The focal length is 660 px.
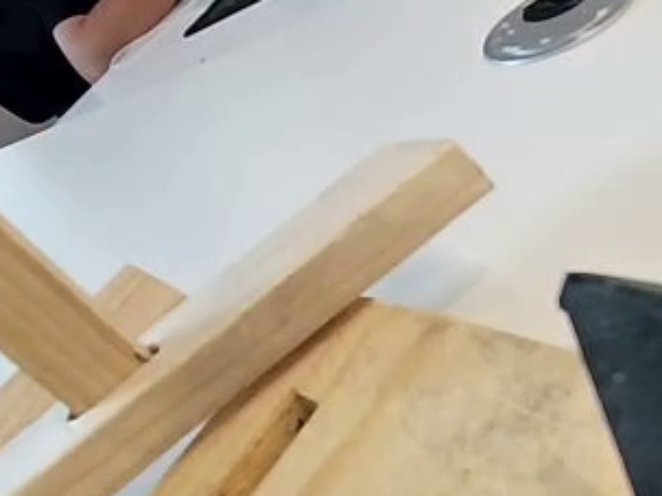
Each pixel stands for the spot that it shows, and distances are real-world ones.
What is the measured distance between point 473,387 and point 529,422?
0.015 meters

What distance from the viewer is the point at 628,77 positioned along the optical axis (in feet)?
0.781

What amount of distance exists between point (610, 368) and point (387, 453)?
2.74 inches

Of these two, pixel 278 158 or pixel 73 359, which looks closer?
pixel 73 359

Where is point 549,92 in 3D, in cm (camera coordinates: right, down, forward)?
(7.6, -5.5, 25.5)

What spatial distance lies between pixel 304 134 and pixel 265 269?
0.567 ft

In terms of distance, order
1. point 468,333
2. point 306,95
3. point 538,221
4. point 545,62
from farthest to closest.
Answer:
point 306,95 > point 545,62 > point 538,221 > point 468,333

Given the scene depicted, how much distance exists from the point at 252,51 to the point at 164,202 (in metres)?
0.196

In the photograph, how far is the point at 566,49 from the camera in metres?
0.271

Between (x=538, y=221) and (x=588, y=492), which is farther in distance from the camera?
(x=538, y=221)

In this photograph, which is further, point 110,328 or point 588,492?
point 110,328

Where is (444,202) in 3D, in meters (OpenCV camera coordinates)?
(0.029, -0.012, 0.184)

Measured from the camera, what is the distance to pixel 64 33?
872 millimetres

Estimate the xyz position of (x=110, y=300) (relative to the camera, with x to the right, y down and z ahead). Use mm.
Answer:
(-94, 22, 271)

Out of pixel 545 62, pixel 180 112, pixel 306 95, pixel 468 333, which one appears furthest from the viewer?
pixel 180 112

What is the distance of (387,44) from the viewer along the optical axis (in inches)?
14.81

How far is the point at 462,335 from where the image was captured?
153 mm

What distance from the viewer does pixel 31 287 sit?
0.530ft

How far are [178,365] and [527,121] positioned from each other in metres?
0.154

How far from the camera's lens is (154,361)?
17.5 cm

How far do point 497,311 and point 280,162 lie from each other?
0.173 metres

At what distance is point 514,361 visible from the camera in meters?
0.141

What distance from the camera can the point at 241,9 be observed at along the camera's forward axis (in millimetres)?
658
